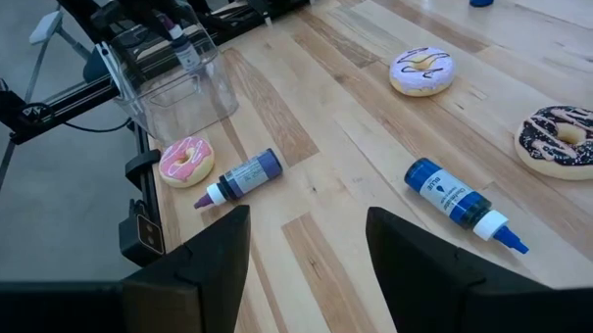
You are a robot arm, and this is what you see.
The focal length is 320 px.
Is the bottle at (461, 203) further left than the gripper is? (yes/no)
no
Which direction and how far sideways to align the fingertips with the donut at (555, 133) (meters)? Tell me briefly.
Probably 0.265 meters right.
how far forward must the claw go to be level with the bottle at (461, 203)
Use meters. Tell me briefly.
The bottle at (461, 203): 0.166 meters.
What forward distance along the gripper's axis separates the fingertips from the donut at (555, 133) (meters)? Tell me briefly.
That'd be 0.210 meters.
